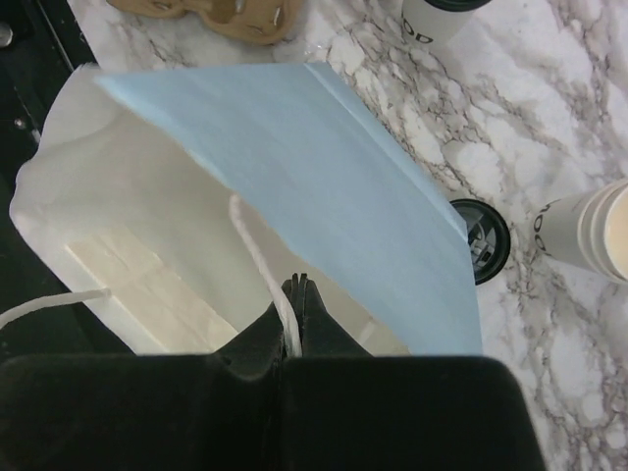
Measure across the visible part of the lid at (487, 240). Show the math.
True size ≈ 8.1 cm
Endpoints: (474, 200), (497, 272)
Size in the image = √((497 - 474)² + (272 - 200)²) = 76 px
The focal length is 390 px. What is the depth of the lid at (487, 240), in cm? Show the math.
Depth = focal length · true size / size in the image = 390 · 8.1 / 76 = 41.6 cm
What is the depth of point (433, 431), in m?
0.030
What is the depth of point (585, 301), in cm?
42.6
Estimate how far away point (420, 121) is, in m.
0.426
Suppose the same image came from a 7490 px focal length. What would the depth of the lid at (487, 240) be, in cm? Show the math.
Depth = focal length · true size / size in the image = 7490 · 8.1 / 76 = 798.3 cm
